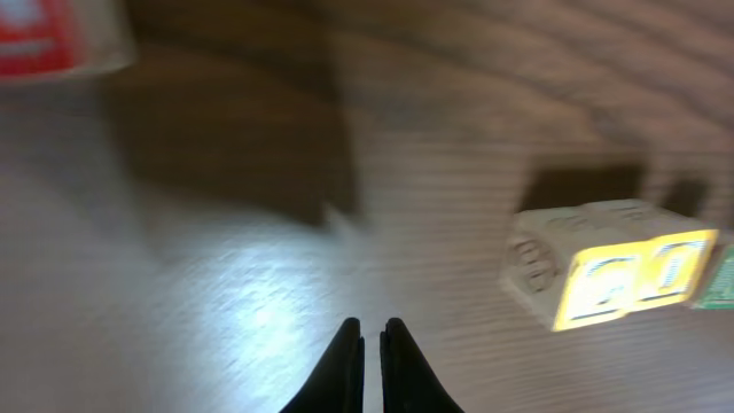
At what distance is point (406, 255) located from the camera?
0.420 feet

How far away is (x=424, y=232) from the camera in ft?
0.417

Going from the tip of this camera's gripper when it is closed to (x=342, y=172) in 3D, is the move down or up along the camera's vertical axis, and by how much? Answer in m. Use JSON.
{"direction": "up", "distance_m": 0.044}

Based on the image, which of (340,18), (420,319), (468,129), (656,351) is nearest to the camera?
(340,18)

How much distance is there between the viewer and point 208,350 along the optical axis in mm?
117

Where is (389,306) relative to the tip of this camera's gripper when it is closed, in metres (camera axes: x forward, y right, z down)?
(0.038, 0.008, 0.002)

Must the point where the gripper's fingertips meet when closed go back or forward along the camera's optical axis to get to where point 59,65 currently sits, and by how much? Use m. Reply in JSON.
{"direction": "back", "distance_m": 0.038}

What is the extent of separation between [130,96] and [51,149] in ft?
0.071

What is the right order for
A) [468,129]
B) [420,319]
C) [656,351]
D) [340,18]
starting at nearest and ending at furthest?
[340,18] < [468,129] < [420,319] < [656,351]

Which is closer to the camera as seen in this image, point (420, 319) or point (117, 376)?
point (117, 376)

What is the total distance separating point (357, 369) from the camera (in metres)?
0.077

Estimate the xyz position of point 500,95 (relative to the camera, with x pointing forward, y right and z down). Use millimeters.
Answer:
(118, 41, -35)

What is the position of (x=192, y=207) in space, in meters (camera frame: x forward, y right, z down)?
(0.100, -0.048, 0.000)

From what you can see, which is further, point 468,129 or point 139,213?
point 468,129

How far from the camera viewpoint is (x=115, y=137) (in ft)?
0.290

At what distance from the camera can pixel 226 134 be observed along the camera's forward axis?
0.316ft

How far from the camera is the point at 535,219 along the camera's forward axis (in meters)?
0.132

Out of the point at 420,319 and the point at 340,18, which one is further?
the point at 420,319

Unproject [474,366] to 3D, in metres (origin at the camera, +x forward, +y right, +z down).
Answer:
(0.161, 0.045, 0.069)

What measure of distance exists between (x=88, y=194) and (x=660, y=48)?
185 millimetres

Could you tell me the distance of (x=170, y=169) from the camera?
0.095 metres

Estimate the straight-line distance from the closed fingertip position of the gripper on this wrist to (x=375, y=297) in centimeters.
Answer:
3.5

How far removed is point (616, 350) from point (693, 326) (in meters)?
0.057

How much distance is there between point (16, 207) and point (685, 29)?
8.28 inches

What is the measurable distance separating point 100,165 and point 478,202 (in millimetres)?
111

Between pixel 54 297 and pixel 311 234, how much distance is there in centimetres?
6.9

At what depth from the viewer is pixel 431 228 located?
127 mm
